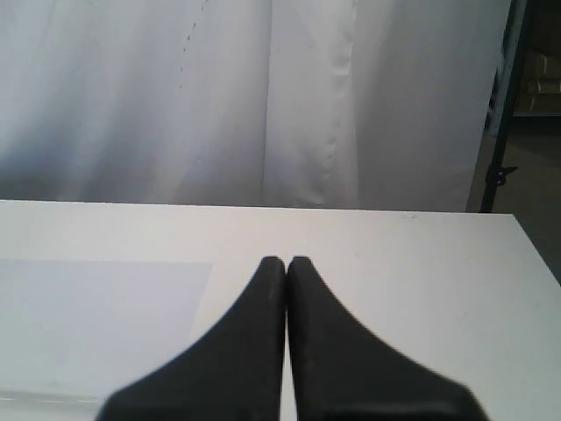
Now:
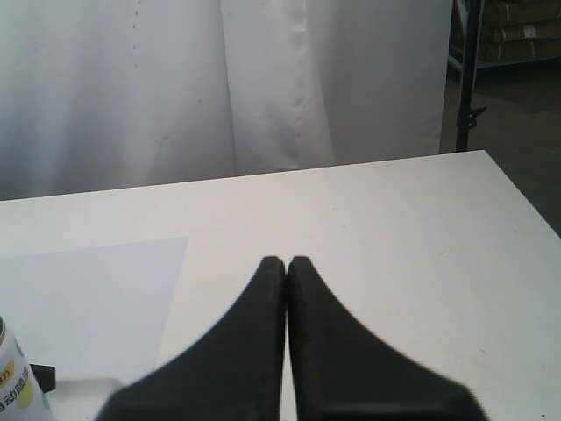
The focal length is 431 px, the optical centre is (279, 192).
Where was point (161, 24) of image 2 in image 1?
[210, 52]
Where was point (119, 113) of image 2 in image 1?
[158, 130]
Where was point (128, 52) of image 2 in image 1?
[175, 74]
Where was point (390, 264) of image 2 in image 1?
[408, 322]
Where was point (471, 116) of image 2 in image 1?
[500, 174]
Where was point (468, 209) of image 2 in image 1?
[491, 275]
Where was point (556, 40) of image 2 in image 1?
out of view
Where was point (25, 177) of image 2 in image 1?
[59, 179]
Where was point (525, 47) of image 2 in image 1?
[558, 102]
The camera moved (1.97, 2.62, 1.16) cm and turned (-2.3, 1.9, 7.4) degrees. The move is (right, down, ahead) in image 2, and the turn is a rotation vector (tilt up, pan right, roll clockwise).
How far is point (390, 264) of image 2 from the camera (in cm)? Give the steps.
Match in image 1: (408, 322)
Lens distortion: small
With the camera's turn undone = (408, 322) rotated by (2.3, -1.9, -7.4) degrees = (406, 286)
Disparity in y = 286 − 264 = 22 px
Pixels from centre = 286 − 192 = 94 px
Depth = (focal length × move down − pixels from centre × move ahead) / disparity = (431 × 2.62 − 94 × 1.16) / 22 = (1129.22 − 109.04) / 22 = 1020.18 / 22 = 46.4 cm
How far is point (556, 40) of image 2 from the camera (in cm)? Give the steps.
Match in image 1: out of view, so can't triangulate
Depth by eye ≈ 319.8 cm
